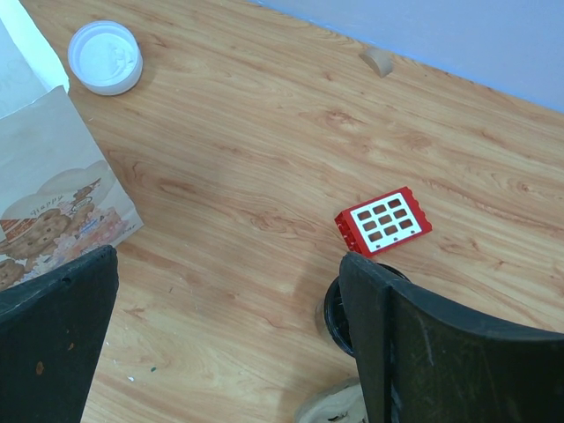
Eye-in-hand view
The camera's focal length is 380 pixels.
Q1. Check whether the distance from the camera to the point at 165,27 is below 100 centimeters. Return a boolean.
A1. true

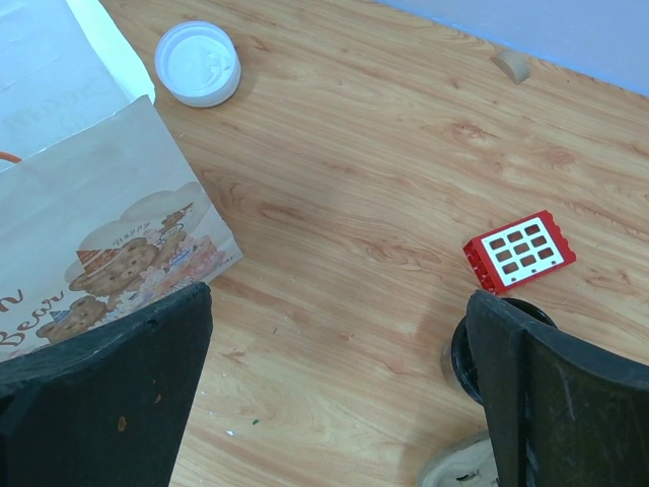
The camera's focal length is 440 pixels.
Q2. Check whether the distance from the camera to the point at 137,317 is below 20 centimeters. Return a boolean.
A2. true

